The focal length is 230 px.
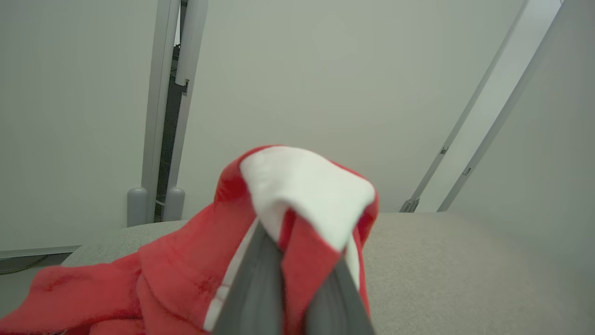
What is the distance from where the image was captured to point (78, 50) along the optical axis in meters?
0.348

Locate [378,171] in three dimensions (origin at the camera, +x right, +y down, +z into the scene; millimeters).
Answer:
(318, 21, 864)

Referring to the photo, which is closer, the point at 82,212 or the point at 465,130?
the point at 82,212

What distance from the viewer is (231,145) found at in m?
0.553

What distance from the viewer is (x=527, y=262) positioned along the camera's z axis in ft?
1.713

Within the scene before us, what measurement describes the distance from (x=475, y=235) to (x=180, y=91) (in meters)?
0.787

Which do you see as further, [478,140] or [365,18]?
[478,140]

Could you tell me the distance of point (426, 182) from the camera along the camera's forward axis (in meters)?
1.045

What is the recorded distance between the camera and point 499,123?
0.782 metres

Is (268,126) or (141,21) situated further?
(268,126)

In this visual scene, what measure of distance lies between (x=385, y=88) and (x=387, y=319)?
59.7 cm

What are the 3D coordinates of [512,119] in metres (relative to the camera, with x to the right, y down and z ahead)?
(0.742, -0.160, 0.740)

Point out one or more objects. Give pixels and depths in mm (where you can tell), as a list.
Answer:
- seat [441, 260]: 415 mm
- clothing [185, 278]

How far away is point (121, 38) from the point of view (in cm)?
36.7

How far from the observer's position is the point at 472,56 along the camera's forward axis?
0.763 meters

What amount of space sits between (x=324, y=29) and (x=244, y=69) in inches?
7.93

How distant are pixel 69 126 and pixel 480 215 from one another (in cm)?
119.2

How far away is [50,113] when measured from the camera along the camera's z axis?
36.8 centimetres
